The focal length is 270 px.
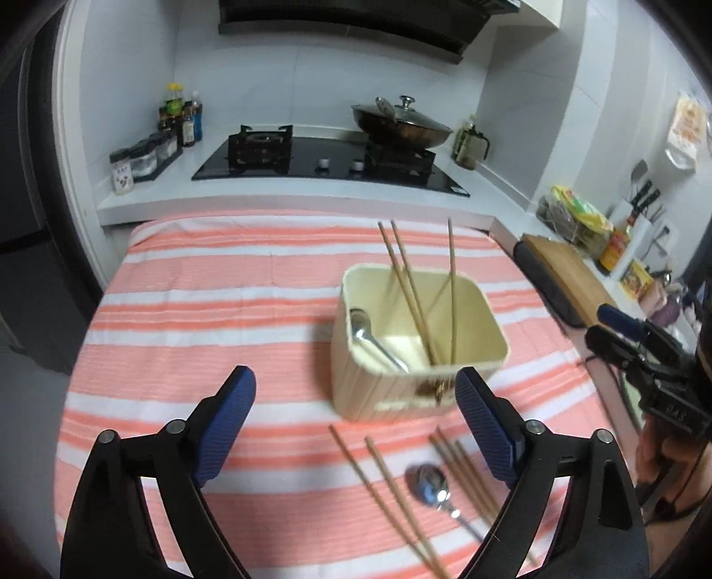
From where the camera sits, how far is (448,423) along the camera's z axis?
0.30 meters

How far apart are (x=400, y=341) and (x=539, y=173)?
0.78m

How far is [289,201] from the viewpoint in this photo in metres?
0.53

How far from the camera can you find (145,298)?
1.125 feet

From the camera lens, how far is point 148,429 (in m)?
0.22

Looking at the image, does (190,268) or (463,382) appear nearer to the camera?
(463,382)

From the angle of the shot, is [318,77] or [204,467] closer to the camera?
[204,467]

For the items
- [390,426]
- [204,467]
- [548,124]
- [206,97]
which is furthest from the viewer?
[206,97]

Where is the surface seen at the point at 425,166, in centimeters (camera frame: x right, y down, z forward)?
(22.2, -39.6, 76.8)

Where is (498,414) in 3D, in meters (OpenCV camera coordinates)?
(0.048, 0.040, 0.077)

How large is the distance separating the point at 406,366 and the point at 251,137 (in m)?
0.75

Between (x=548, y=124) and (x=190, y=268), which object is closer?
(x=190, y=268)

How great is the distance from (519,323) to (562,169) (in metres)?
0.65

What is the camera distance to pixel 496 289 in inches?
19.66

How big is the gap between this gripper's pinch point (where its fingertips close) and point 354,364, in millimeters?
83

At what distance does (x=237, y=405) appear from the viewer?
9.2cm

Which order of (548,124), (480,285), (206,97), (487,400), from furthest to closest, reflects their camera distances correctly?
(206,97) > (548,124) > (480,285) > (487,400)

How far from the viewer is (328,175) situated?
623 millimetres

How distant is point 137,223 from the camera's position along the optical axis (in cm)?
47.7

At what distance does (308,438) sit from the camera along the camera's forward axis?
0.26 meters

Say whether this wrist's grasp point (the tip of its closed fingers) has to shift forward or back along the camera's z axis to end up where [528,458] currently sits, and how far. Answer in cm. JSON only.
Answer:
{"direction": "back", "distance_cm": 7.3}

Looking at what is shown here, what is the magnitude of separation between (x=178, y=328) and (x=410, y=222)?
51.7 centimetres

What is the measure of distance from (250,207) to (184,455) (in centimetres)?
53.3

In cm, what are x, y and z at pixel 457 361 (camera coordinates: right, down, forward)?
(13.4, 8.6, 32.9)

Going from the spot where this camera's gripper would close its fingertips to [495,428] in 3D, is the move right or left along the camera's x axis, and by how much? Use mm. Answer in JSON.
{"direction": "right", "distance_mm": 47}

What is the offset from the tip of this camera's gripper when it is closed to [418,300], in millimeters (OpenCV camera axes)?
(74, -28, 176)

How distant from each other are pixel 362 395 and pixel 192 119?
101.0 centimetres
